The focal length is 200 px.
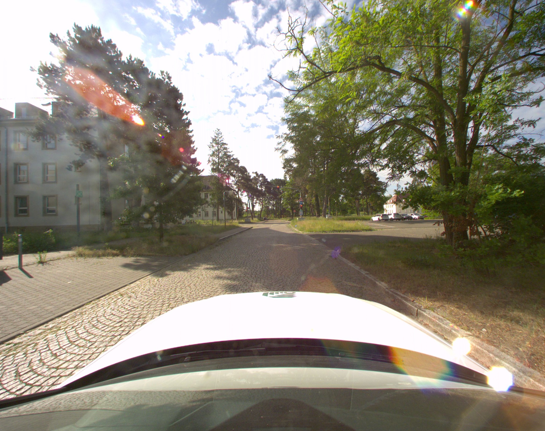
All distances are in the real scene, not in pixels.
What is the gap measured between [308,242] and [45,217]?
92.2 ft

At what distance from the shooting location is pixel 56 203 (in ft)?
85.7

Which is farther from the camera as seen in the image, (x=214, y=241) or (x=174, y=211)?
(x=214, y=241)

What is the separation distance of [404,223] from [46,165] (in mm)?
41297

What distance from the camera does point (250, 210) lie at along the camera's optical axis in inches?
2448

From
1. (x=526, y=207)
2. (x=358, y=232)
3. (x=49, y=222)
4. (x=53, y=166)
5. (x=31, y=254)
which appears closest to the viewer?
(x=526, y=207)

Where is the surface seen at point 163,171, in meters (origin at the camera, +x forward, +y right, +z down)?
(10.68, -5.91, -2.20)

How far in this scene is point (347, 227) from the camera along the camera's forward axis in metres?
19.1

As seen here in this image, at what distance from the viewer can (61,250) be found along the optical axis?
403 inches

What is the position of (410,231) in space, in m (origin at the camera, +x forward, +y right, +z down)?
(16.56, 10.91, 1.36)

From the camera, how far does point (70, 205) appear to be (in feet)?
71.1

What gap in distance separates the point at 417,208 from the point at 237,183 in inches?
2076

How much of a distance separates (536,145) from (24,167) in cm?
4062

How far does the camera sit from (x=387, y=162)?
15.6 ft

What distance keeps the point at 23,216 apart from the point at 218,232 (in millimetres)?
21696

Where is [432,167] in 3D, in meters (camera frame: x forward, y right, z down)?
(7.61, 5.82, -1.73)

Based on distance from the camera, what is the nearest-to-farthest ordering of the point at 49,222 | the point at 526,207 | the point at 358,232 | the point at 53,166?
the point at 526,207 → the point at 358,232 → the point at 49,222 → the point at 53,166

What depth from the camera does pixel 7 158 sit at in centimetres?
2163

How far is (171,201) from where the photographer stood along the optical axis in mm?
12669

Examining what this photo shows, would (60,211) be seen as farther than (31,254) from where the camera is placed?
Yes

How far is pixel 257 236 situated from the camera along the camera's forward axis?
15.4m

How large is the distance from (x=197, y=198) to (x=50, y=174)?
937 inches

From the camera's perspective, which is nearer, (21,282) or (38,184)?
(21,282)
